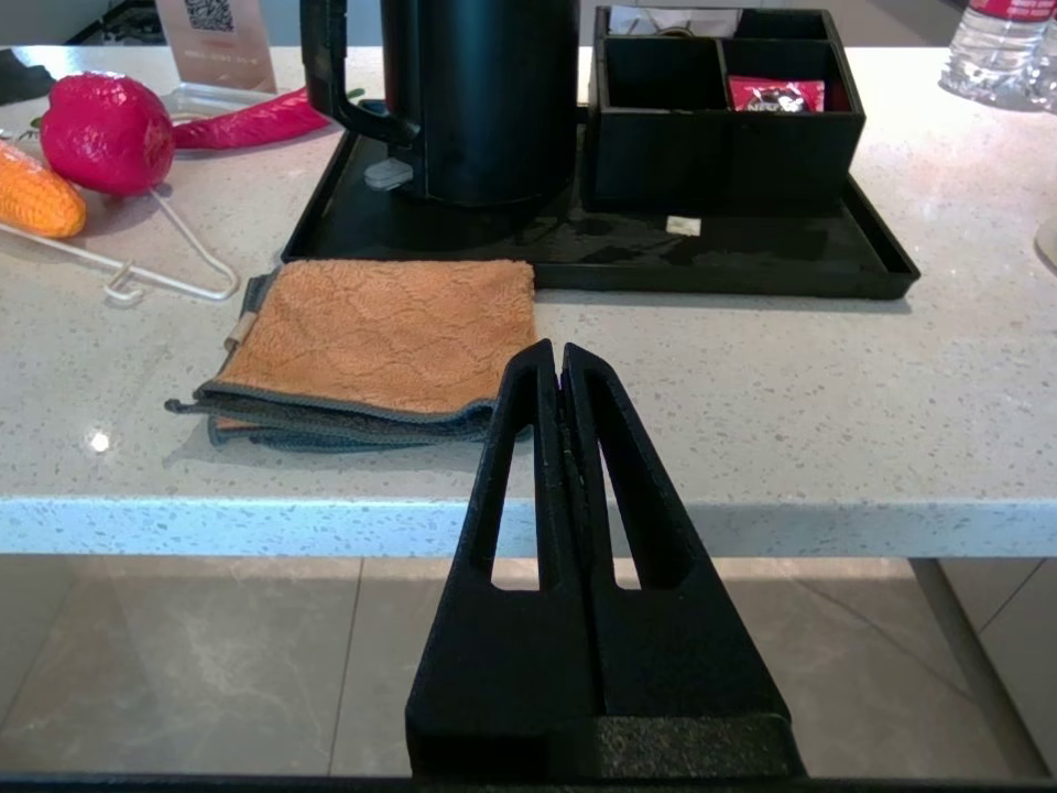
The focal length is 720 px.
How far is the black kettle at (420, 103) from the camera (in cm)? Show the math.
Physical span ≈ 16.6 cm
Edge pixels: (312, 103), (575, 103)
Apparent span = 575 − 312 = 263 px
Depth = focal length × physical span / apparent span = 720 × 16.6 / 263 = 45.4 cm
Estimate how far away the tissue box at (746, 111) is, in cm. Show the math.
Physical span ≈ 16.8 cm
Edge pixels: (589, 109), (863, 113)
Apparent span = √((863 − 589)² + (113 − 109)²) = 274 px
Depth = focal length × physical span / apparent span = 720 × 16.8 / 274 = 44.1 cm
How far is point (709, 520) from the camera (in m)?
0.30
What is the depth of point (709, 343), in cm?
37.9
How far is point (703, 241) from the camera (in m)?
0.45
